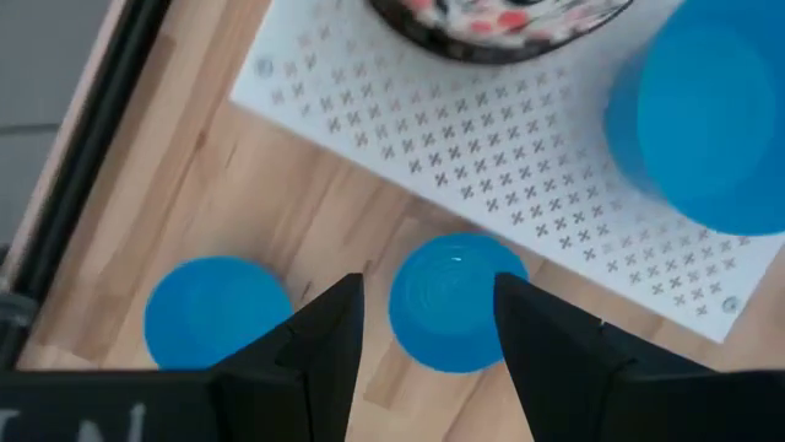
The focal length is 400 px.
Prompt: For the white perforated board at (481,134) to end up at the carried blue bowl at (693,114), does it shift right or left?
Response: right

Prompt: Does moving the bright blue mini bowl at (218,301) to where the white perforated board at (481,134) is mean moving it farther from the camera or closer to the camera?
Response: closer

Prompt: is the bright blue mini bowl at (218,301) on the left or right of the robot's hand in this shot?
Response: left

